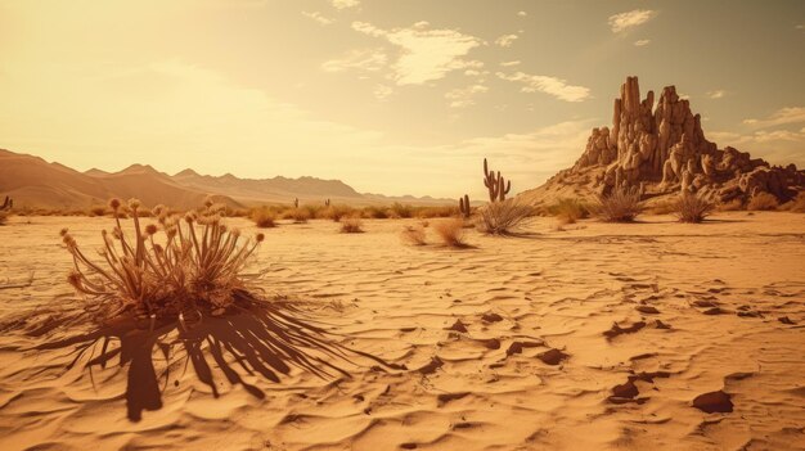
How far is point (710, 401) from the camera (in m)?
2.36
